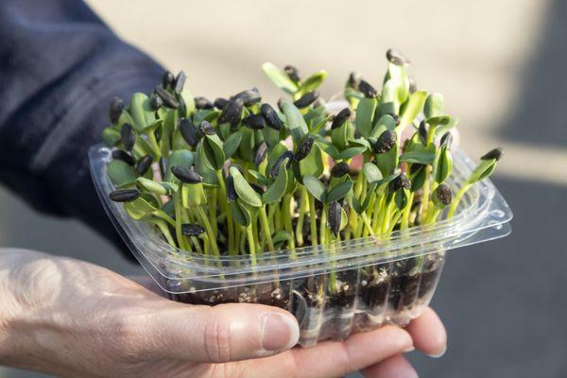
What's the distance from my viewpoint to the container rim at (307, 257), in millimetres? 509 mm.
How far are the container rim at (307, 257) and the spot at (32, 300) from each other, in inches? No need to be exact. 5 in.
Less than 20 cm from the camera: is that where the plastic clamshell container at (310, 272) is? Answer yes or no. No.
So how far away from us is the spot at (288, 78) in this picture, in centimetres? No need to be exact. 56 cm.
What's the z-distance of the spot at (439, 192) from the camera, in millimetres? 511 mm.
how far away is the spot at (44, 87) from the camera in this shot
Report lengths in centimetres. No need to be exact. 69 cm.
